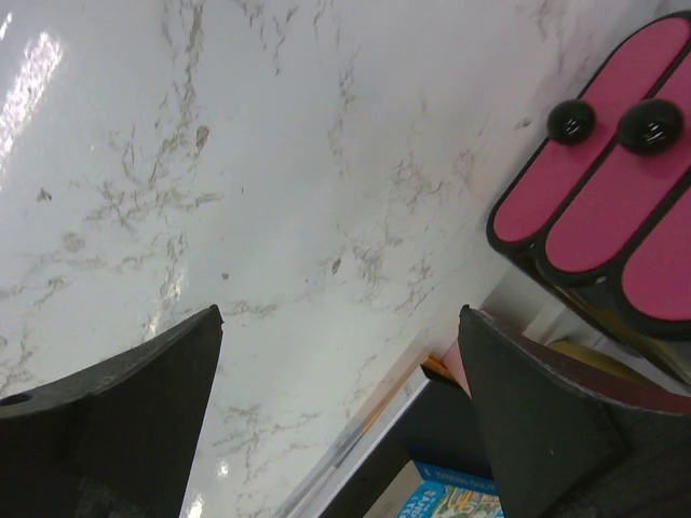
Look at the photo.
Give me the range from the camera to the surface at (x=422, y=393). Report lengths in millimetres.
332 mm.

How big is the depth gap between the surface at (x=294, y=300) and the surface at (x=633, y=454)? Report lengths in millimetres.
259 mm.

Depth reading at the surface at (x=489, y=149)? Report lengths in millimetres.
316 mm.

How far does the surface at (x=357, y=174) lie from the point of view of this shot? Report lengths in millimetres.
298 mm.

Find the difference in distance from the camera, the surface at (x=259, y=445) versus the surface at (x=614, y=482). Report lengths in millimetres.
293 mm.

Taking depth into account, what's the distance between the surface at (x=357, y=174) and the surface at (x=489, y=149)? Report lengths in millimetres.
104 mm.

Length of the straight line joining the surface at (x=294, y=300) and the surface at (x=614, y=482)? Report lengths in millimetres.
266 mm.

